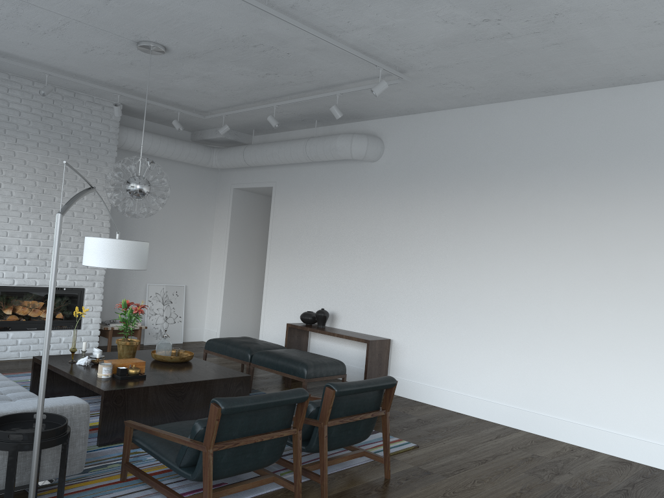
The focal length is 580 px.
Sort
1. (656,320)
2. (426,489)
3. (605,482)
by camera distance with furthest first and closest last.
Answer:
(656,320) → (605,482) → (426,489)

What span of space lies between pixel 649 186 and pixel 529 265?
125 centimetres

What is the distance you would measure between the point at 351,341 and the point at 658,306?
3.42 metres

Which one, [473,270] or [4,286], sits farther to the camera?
[4,286]

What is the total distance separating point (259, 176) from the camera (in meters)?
8.51

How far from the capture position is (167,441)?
339cm

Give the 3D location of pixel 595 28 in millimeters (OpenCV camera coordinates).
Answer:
(1836, -1538, 4006)

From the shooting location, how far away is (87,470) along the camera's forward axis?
3.59m

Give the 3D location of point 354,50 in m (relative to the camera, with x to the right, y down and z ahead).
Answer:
(0.18, -1.62, 4.68)

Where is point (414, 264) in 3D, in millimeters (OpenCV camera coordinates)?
(926, 172, 6494)

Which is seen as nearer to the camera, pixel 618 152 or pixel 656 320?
pixel 656 320

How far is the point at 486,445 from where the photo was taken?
4885 millimetres

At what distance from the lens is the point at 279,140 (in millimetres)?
8265

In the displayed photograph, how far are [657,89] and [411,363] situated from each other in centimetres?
358

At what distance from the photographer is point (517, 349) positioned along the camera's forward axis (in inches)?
220

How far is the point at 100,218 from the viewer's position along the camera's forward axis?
23.8 ft

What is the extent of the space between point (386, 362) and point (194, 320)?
372 cm

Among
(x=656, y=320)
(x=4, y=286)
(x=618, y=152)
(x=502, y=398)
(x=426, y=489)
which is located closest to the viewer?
(x=426, y=489)

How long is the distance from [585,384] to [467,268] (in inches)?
62.7

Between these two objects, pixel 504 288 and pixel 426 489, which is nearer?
pixel 426 489

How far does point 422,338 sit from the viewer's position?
634 cm

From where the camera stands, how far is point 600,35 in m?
4.11

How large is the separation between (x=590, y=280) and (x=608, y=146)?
1212mm
